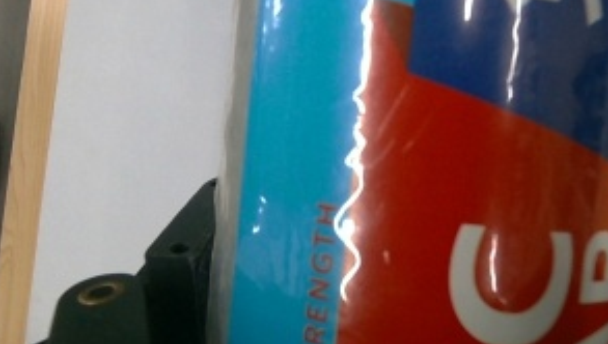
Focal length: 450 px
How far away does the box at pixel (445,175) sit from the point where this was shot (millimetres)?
about 52mm

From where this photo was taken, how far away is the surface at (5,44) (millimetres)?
about 1502mm

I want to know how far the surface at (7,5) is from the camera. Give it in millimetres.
about 1506mm

